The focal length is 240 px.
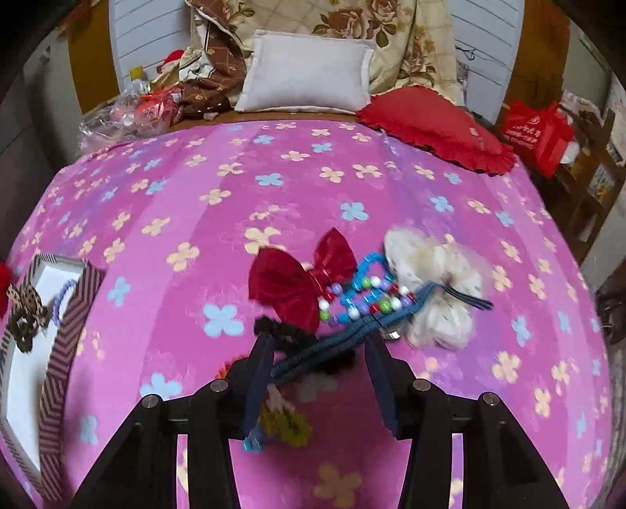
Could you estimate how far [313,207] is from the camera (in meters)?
0.294

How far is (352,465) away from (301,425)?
0.054 m

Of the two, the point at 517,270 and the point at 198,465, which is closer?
the point at 198,465

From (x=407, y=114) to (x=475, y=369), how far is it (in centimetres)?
54.2

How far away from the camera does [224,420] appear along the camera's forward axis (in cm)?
6.6

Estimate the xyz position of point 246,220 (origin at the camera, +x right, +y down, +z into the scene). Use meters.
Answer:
(-0.083, -0.069, 0.278)

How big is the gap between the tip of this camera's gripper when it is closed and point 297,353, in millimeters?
58

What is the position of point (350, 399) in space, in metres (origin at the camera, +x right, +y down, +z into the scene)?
(0.028, 0.097, 0.175)

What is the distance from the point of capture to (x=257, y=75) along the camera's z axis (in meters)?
0.555

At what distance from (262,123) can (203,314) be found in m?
0.464

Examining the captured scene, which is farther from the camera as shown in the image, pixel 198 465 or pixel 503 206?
pixel 503 206

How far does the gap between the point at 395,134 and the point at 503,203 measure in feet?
0.886

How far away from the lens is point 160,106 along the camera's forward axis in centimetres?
51.8

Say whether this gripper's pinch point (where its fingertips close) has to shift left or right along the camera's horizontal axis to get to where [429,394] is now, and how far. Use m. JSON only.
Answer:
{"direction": "right", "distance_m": 0.038}

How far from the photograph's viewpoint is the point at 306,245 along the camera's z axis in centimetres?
25.9

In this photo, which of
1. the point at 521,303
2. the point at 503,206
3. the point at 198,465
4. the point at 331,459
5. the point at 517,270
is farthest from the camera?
the point at 503,206

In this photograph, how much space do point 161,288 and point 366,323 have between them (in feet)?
0.692

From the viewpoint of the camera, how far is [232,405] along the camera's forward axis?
72mm

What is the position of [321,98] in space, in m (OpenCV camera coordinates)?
(0.017, -0.529, 0.570)

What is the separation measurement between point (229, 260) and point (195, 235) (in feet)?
0.213

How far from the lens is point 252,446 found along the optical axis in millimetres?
148

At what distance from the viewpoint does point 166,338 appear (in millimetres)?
193

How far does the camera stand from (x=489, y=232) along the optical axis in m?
0.293

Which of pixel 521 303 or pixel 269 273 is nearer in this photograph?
pixel 269 273

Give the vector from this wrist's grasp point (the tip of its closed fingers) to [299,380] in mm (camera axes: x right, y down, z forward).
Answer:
(-14, 46, 53)

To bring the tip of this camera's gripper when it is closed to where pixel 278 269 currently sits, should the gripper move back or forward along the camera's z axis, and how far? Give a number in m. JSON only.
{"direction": "forward", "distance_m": 0.068}

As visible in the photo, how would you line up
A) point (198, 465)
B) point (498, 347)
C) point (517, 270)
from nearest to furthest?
point (198, 465) → point (498, 347) → point (517, 270)
